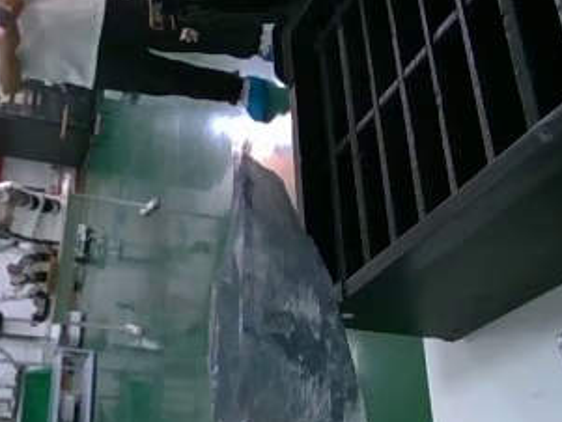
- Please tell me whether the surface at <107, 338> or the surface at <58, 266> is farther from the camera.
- The surface at <107, 338>
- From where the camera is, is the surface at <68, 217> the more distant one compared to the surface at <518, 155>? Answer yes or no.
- Yes
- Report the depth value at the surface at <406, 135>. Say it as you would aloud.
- Two feet
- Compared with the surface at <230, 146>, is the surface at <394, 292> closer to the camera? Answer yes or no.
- Yes
